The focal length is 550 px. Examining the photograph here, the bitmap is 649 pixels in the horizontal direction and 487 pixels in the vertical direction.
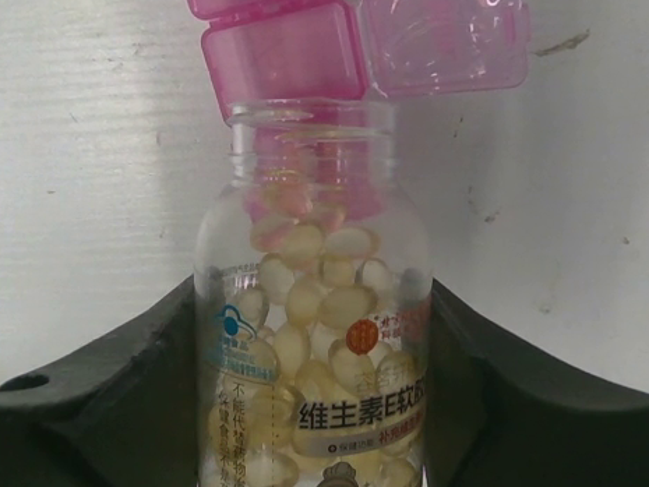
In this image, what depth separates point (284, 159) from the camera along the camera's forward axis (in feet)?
0.343

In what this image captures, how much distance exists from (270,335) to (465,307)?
4.1 cm

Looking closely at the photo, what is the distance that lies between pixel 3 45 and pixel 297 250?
0.120 metres

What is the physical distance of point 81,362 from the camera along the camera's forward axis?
0.084m

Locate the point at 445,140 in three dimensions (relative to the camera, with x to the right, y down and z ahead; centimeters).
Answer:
(3.7, -3.2, 16.7)

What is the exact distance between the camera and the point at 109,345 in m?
0.091

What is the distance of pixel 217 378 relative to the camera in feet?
0.341

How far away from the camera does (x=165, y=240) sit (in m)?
0.181

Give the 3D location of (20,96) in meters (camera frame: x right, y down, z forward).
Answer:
(-0.092, -0.044, 0.160)

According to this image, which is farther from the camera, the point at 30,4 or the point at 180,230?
the point at 180,230

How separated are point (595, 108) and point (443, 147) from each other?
0.154 feet

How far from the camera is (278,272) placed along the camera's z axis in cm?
9.9

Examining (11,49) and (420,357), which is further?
(11,49)

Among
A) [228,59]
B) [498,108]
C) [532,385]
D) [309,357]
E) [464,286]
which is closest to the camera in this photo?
[532,385]

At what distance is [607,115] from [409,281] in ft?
0.333

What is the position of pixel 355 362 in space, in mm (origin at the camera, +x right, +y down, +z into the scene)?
(5, 21, 99)

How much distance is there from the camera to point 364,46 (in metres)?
0.134

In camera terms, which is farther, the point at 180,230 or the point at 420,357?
the point at 180,230

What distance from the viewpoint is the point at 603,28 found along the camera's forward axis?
0.153m

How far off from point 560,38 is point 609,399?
123mm

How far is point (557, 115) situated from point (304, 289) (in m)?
0.110

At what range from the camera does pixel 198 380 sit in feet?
0.364

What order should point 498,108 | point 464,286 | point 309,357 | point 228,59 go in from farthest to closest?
1. point 464,286
2. point 498,108
3. point 228,59
4. point 309,357
